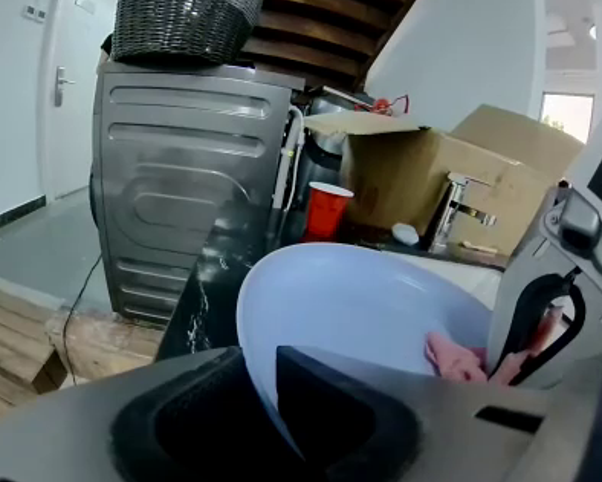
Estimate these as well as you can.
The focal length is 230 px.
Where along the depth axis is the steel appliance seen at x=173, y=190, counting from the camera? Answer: 533 mm
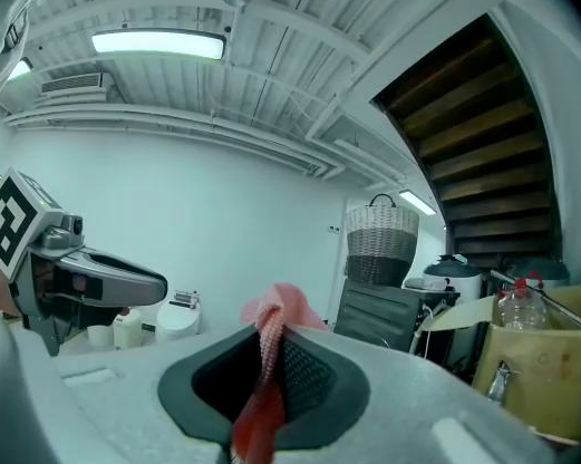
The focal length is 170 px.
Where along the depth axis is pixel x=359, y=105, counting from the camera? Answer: 1359 mm
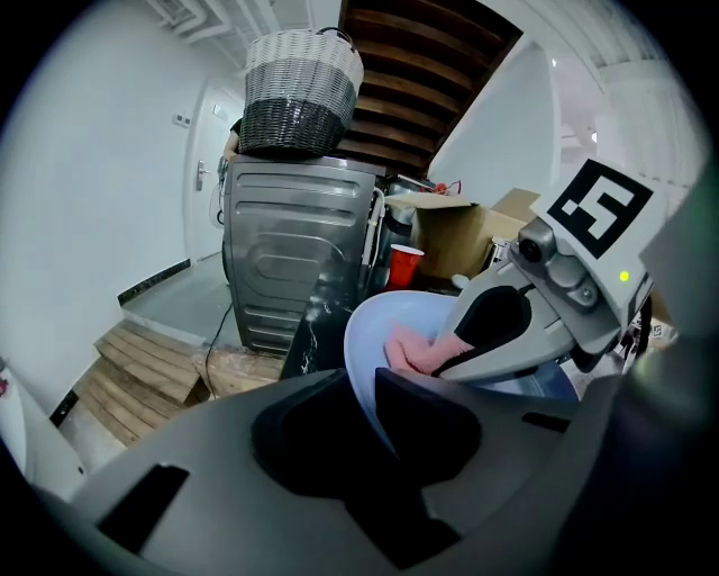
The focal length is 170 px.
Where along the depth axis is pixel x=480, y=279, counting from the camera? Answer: 132 mm
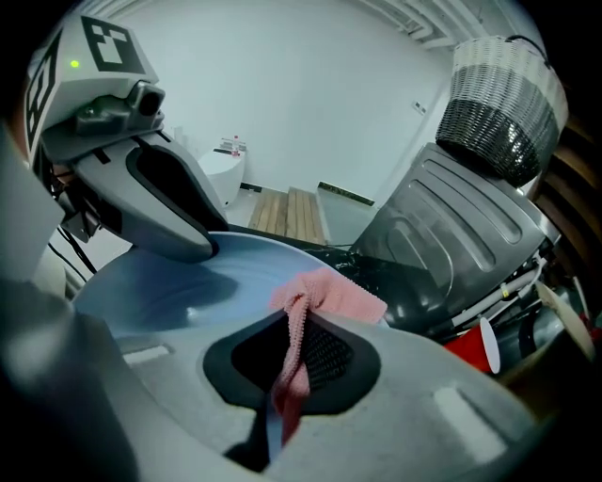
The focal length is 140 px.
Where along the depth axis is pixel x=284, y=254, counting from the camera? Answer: 121 mm
